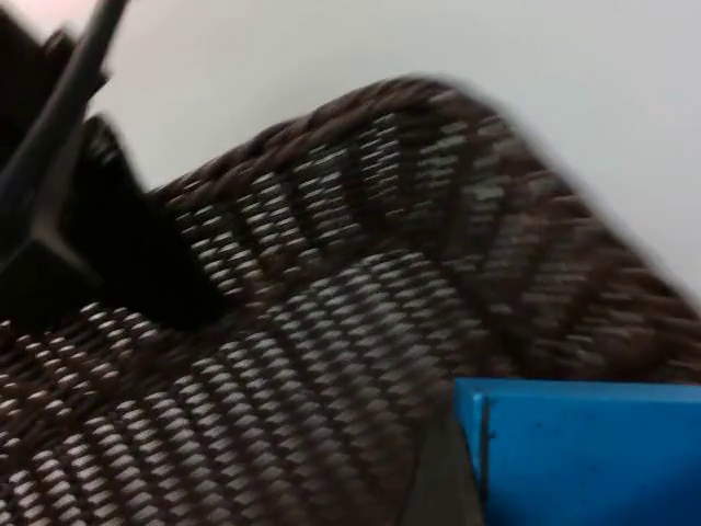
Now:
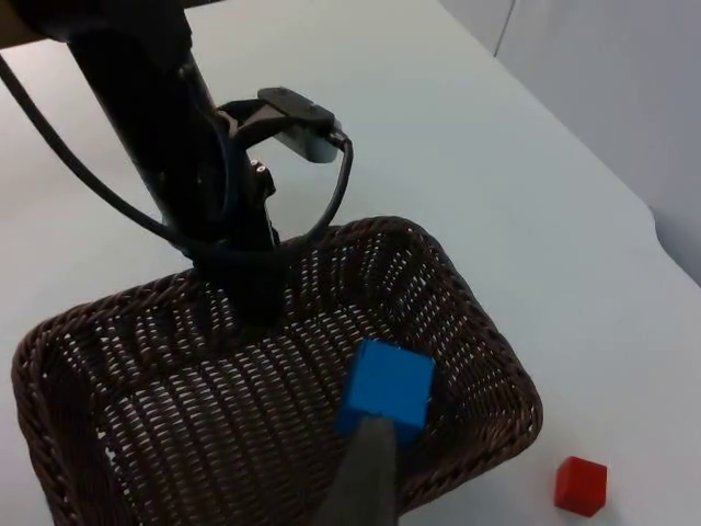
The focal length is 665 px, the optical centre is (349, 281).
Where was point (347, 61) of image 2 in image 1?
out of view
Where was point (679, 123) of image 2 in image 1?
out of view
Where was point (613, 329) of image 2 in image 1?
out of view
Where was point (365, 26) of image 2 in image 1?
out of view
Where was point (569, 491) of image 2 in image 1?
out of view
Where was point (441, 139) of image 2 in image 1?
out of view
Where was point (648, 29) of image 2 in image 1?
out of view
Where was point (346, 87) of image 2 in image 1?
out of view
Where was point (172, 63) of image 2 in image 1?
moved
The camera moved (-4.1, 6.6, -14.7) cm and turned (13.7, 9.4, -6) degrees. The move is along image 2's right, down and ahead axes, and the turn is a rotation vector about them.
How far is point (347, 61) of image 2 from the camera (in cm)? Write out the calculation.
In image 1: out of view, so can't triangulate
Depth by eye: about 77.2 cm
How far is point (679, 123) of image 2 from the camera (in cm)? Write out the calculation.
In image 1: out of view, so can't triangulate
Depth by eye: about 63.2 cm
